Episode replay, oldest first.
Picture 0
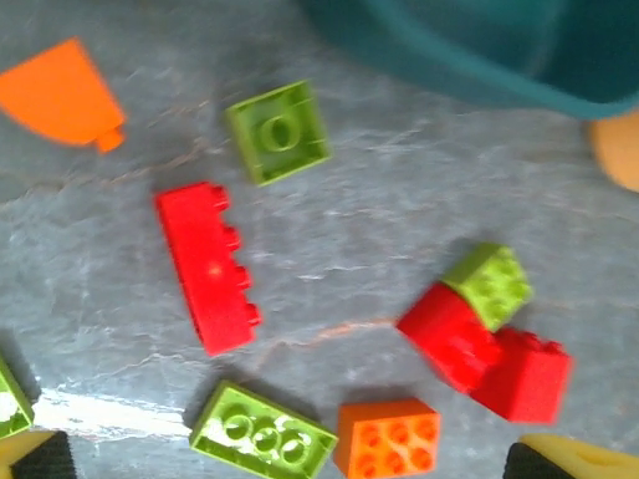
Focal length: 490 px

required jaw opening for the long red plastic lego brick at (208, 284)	2.2 centimetres
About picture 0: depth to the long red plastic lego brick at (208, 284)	18.0 centimetres
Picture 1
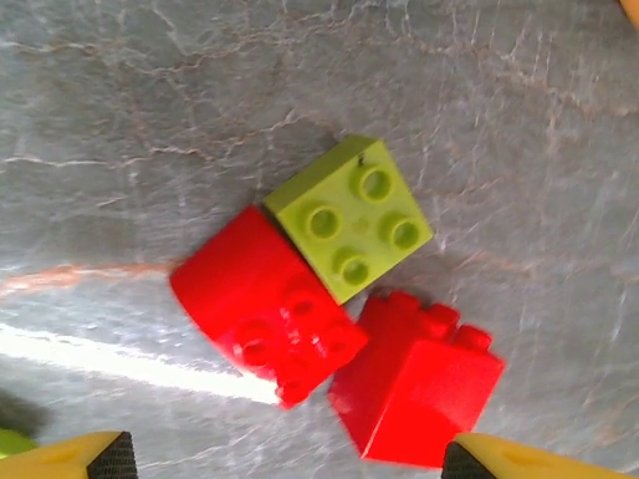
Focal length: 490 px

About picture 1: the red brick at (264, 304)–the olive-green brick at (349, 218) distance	3.1 centimetres
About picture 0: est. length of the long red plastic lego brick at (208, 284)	6.3 centimetres
